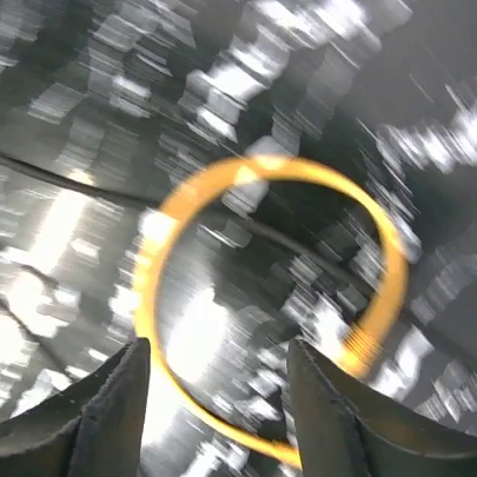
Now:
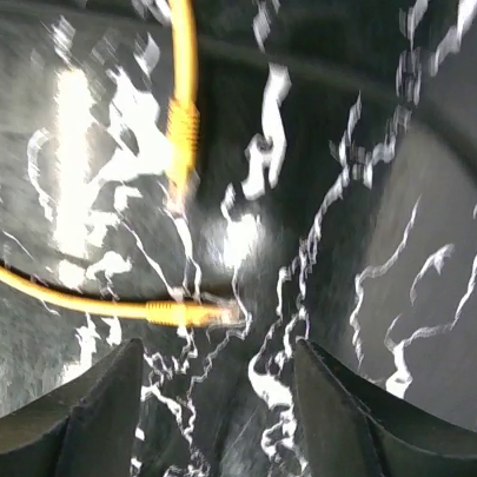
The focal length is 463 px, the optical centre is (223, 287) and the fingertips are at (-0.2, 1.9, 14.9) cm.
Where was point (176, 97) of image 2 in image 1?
[365, 329]
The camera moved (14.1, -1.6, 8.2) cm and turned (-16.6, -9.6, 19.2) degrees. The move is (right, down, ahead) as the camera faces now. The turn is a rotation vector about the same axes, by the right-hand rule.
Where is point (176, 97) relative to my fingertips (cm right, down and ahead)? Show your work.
In image 1: (365, 329)
Lens distortion: small
Corrected for the turn = (365, 329) rotated by (16.6, 9.6, -19.2) degrees = (444, 125)
Disparity in x = 444 − 176 = 268 px
Pixels from centre = 444 − 223 = 221 px
Depth = (focal length × move right − pixels from centre × move ahead) ÷ disparity = (463 × 14.1 − 221 × 8.2) ÷ 268 = (6528.3 − 1812.2) ÷ 268 = 4716.1 ÷ 268 = 17.6 cm
Right of the camera = (x − centre x) × depth ÷ focal length = (176 − 223) × 17.6 ÷ 463 = -1.8 cm
Down from the camera = (y − centre y) × depth ÷ focal length = (97 − 287) × 17.6 ÷ 463 = -7.2 cm
Offset = (right, down, depth) − fingertips = (-1.8, -7.2, 17.6) − (-0.2, 1.9, 14.9) = (-1.6, -9.1, 2.7) cm
Would the fingertips close on that exact spot? no
